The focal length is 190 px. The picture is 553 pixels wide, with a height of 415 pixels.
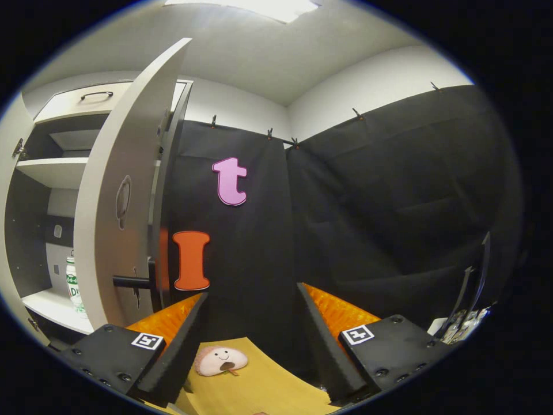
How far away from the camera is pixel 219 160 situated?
107.9cm

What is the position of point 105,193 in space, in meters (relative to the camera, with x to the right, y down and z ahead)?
(-0.114, -0.012, 0.084)

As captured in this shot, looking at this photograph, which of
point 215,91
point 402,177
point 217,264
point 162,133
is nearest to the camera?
point 162,133

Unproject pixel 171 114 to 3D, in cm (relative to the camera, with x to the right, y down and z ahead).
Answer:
(-26.6, -28.8, 37.3)

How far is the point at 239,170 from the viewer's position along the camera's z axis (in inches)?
44.78

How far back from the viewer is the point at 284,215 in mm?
1244

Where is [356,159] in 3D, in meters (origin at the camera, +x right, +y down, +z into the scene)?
(0.441, -0.287, 0.902)

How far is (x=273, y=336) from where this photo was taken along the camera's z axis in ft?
3.298

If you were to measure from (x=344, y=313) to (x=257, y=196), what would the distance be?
1.104 meters

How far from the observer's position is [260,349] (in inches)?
36.88

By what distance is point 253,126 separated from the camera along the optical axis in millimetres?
1774

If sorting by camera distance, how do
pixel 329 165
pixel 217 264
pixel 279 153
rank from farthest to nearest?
pixel 279 153, pixel 329 165, pixel 217 264

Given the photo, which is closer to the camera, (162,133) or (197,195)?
(162,133)

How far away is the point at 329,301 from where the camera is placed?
0.368 feet

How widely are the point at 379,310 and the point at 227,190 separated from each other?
1.179 metres

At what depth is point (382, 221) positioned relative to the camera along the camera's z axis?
0.804 m

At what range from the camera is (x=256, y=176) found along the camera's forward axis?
1.204 meters

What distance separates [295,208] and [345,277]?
0.617 metres

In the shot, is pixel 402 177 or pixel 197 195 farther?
pixel 197 195

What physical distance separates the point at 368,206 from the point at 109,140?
97.8 centimetres

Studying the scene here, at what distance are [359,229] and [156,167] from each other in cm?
95.2

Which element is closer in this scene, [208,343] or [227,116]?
[208,343]

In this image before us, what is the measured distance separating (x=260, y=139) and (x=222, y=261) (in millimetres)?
1020
